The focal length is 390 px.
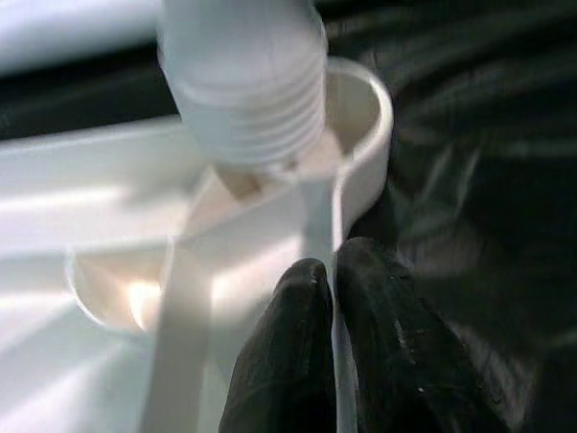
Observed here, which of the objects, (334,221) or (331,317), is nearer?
(331,317)

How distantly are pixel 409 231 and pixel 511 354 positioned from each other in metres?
0.05

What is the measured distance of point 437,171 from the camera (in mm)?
145

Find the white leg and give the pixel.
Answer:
(242, 96)

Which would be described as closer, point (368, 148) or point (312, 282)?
point (312, 282)

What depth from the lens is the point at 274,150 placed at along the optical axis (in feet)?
0.41

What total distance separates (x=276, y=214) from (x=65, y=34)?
0.19 meters

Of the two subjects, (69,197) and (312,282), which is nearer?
(312,282)

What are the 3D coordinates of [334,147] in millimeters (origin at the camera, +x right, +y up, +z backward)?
(18, 26, -146)

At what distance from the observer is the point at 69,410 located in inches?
5.47

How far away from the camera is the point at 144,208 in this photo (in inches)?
7.32

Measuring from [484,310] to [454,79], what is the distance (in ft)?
0.34

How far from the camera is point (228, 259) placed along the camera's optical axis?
149 millimetres

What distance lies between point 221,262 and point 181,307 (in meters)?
0.02

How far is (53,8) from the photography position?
218 millimetres

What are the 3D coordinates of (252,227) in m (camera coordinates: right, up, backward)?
(-0.013, -0.004, -0.142)

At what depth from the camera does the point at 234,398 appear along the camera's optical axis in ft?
0.20

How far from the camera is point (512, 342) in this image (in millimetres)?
108
